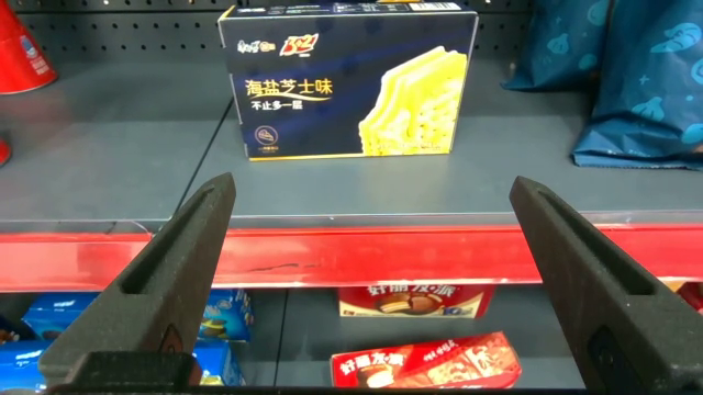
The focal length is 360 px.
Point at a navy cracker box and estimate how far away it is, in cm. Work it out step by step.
Pixel: (346, 81)
Edge pixels: (231, 83), (466, 75)
Size in pixels = √((466 − 231)² + (83 − 75)²) = 235 px
Actual size ≈ 18.6 cm
Distance = focal length × actual size ÷ size in pixels = 360 × 18.6 ÷ 235 = 28.5 cm
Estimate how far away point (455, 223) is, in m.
0.259
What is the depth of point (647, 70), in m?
0.268
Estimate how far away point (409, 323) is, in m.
0.675
